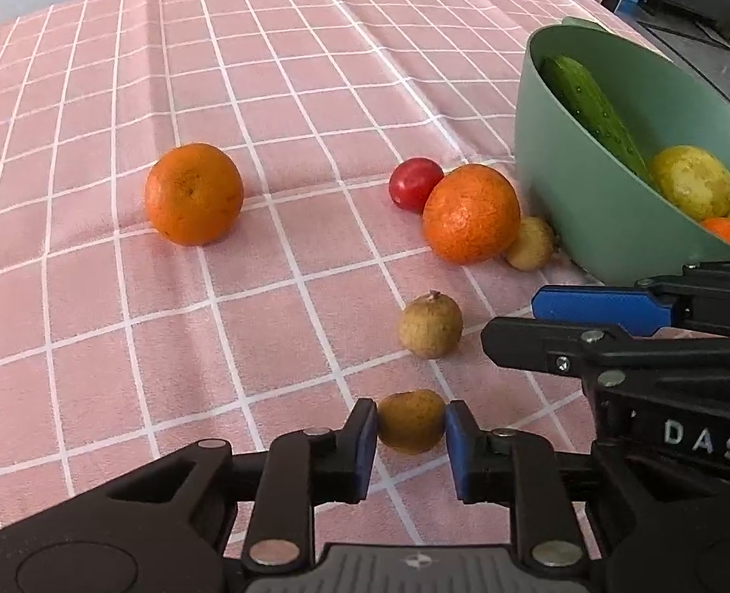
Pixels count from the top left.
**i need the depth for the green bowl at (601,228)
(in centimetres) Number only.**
19.1

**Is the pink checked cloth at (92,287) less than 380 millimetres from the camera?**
Yes.

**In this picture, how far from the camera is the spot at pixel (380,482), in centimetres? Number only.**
16.5

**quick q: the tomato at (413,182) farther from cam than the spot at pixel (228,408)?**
Yes.

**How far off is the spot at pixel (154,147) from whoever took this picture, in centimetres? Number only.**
23.9

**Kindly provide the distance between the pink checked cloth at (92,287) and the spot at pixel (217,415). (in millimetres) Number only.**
83

